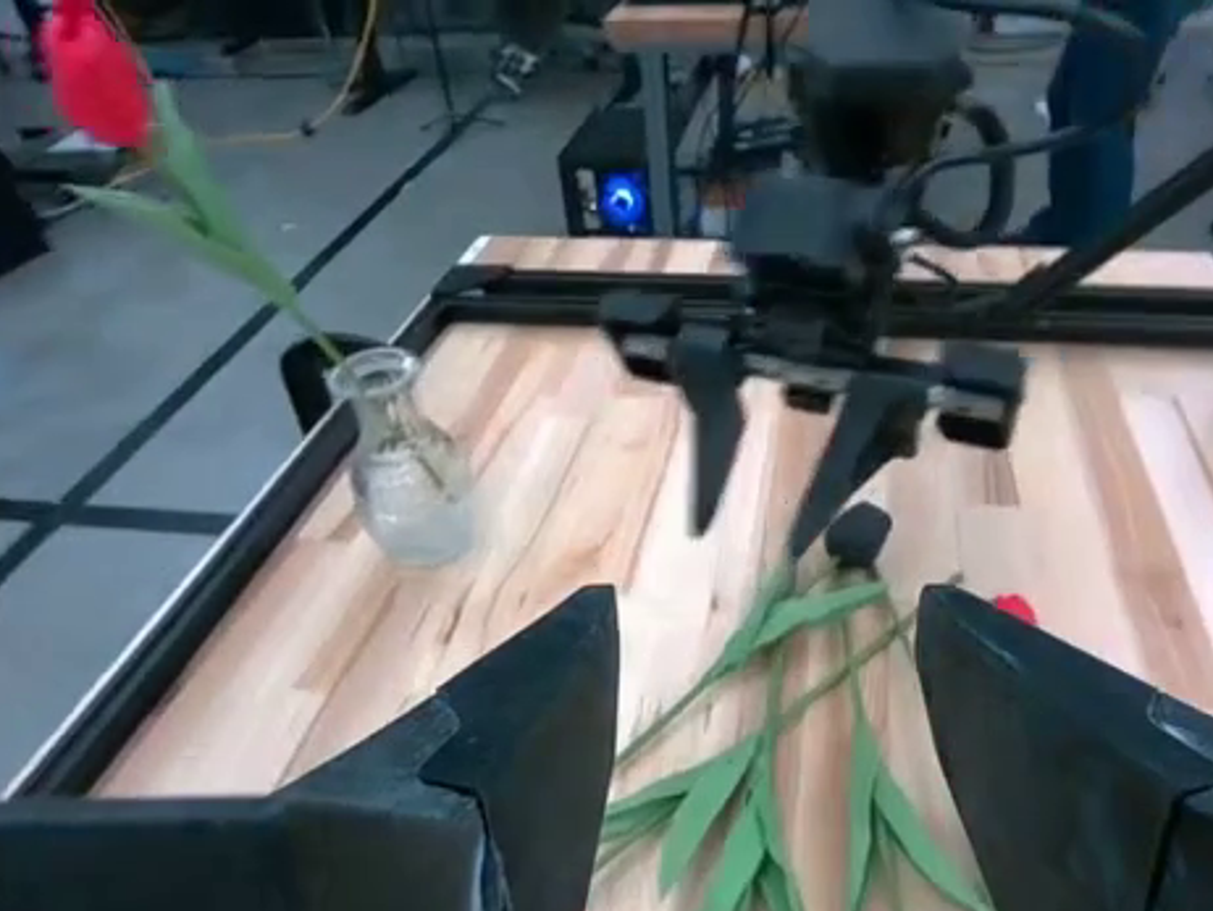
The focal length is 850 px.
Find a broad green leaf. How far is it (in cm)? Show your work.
Location: (702, 804)
Edges: (659, 876), (738, 749)
Size in pixels = √((738 − 659)² + (876 − 749)²) = 150 px
Actual size ≈ 7.1 cm
Depth = focal length × actual size ÷ size in pixels = 850 × 7.1 ÷ 150 = 40.2 cm
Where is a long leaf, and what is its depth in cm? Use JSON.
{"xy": [930, 862], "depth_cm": 37.4}
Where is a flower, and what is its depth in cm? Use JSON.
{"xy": [95, 77], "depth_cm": 31.2}
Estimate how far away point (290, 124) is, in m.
4.04
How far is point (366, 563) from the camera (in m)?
0.55
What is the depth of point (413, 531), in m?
0.53
